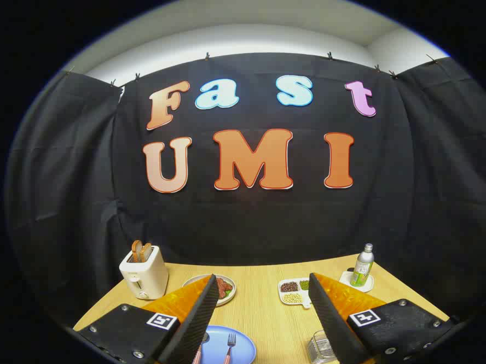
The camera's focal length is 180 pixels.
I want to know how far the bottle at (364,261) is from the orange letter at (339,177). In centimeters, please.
50.2 centimeters
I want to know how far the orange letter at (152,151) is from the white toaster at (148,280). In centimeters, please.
73.4 centimeters
